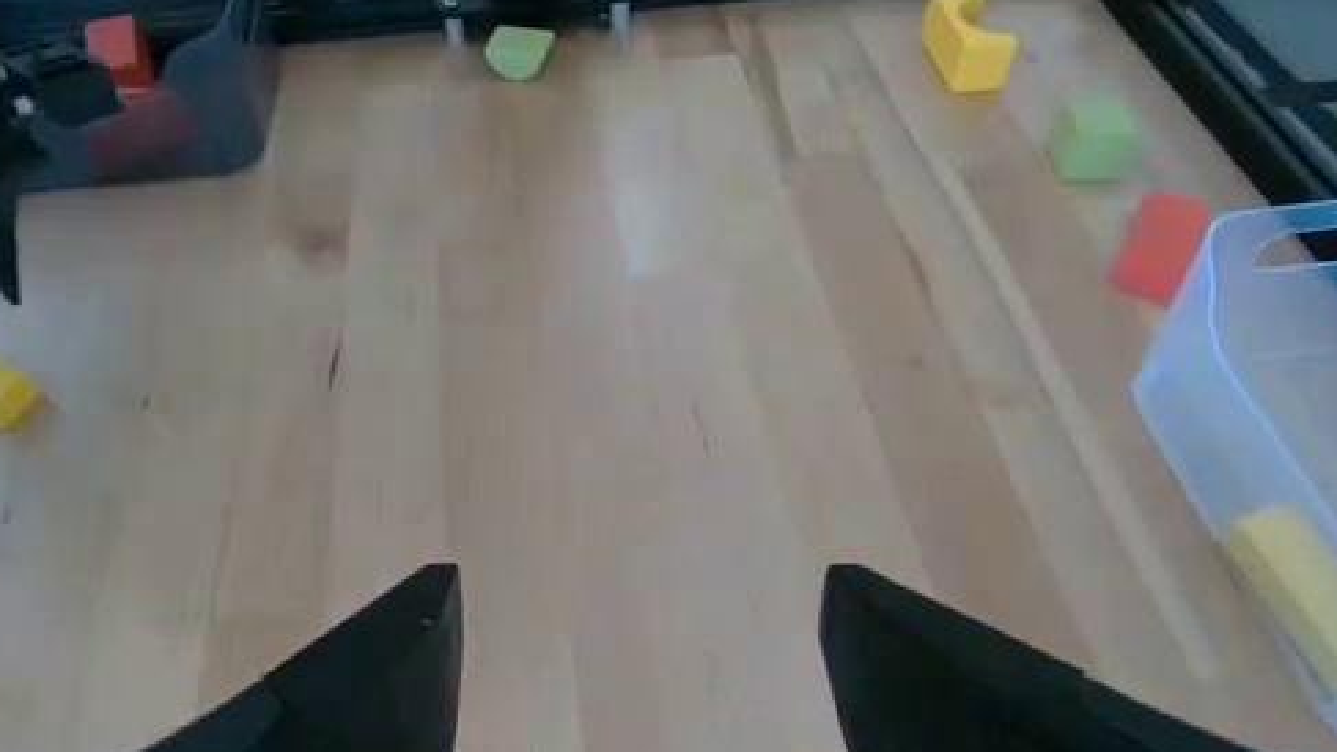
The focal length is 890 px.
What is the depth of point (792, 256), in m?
0.46
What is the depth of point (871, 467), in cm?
37.8
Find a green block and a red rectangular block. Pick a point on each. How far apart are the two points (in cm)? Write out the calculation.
Green block: pixel (1094, 141), depth ≈ 46.3 cm
Red rectangular block: pixel (1165, 234), depth ≈ 43.5 cm
Offset across the image ≈ 6.0 cm
Depth offset = 46.3 - 43.5 = 2.8 cm
Total distance = sqrt(offset across the image^2 + depth offset^2) = sqrt(6.0^2 + 2.8^2) = 6.6 cm
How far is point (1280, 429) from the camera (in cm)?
38.2
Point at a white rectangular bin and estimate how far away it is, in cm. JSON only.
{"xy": [1288, 382], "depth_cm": 39.5}
